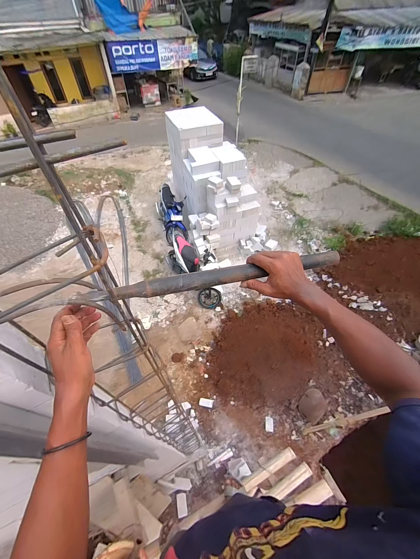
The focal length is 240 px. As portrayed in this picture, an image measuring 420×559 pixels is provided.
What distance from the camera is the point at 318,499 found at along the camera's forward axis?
108.0cm

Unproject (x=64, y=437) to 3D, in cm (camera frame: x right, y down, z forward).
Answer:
(-19.1, 21.0, 30.9)

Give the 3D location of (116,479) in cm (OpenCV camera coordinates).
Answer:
(-49.4, 106.4, 124.3)

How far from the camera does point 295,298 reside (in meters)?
0.427

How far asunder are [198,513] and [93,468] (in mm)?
540

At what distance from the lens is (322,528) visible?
25.7 centimetres

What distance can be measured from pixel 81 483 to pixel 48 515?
0.138 ft

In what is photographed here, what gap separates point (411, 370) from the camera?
13.76 inches

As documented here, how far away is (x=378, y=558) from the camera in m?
0.196

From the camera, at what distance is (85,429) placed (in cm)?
33.5

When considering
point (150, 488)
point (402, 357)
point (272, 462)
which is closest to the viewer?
point (402, 357)

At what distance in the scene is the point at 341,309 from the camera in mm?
413

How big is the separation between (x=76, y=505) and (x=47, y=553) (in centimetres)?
4.2

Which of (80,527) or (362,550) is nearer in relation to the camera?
(362,550)

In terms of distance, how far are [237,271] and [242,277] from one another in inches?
0.57

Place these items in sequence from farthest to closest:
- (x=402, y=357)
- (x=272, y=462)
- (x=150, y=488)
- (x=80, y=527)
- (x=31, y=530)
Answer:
(x=150, y=488), (x=272, y=462), (x=402, y=357), (x=80, y=527), (x=31, y=530)

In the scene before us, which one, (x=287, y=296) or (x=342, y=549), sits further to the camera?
(x=287, y=296)

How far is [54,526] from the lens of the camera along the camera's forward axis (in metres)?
0.268

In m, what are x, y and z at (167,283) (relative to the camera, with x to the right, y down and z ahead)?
(-0.070, 0.008, 0.394)

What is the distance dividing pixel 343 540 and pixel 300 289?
30.6 cm

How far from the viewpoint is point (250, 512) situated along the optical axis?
41.4cm

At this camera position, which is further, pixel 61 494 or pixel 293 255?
pixel 293 255

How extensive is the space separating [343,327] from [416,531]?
0.799 ft
